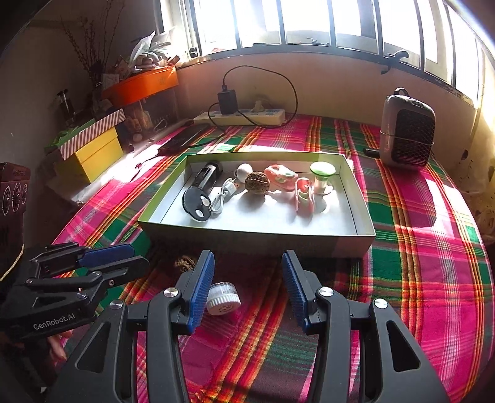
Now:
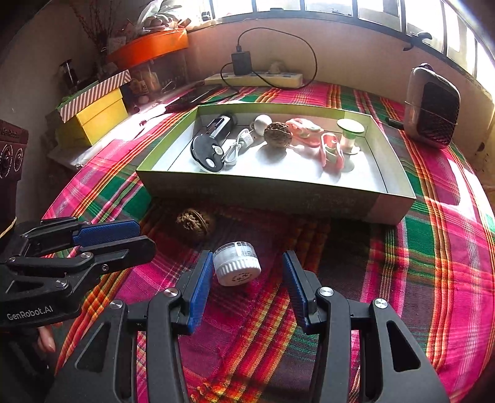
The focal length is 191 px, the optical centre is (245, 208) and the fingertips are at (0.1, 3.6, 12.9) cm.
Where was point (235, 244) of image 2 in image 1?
[219, 284]
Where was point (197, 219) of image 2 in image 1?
[190, 264]
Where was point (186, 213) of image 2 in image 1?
[181, 259]
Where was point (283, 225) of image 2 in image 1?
[259, 267]
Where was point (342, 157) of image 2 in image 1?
[313, 201]
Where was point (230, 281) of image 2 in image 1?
[217, 311]
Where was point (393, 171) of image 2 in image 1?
[359, 210]
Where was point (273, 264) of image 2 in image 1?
[251, 299]
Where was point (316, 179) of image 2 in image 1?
[288, 225]
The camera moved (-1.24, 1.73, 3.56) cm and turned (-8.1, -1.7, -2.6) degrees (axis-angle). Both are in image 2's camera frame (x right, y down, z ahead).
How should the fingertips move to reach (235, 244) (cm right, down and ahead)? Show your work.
Same point in image 1: (219, 284)
Lens distortion: too large to triangulate
Depth ~ 11.4 cm
Right of the camera = (x - centre x) * depth / focal length = (235 - 245) * 11.4 / 191 = -0.6 cm
Down from the camera = (y - centre y) * depth / focal length = (244 - 208) * 11.4 / 191 = 2.1 cm
From the fingertips = (right, down, depth) - fingertips = (-0.6, 2.1, 11.4) - (0.1, 3.6, 12.9) = (-0.7, -1.5, -1.5) cm
Between the fingers? maybe
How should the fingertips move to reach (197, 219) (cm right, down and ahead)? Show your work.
Same point in image 1: (190, 264)
Lens distortion: too large to triangulate
Depth ~ 13.2 cm
Right of the camera = (x - centre x) * depth / focal length = (197 - 245) * 13.2 / 191 = -3.3 cm
Down from the camera = (y - centre y) * depth / focal length = (219 - 208) * 13.2 / 191 = 0.8 cm
From the fingertips = (right, down, depth) - fingertips = (-3.3, 0.8, 13.2) - (0.1, 3.6, 12.9) = (-3.4, -2.8, 0.3) cm
Between the fingers? no
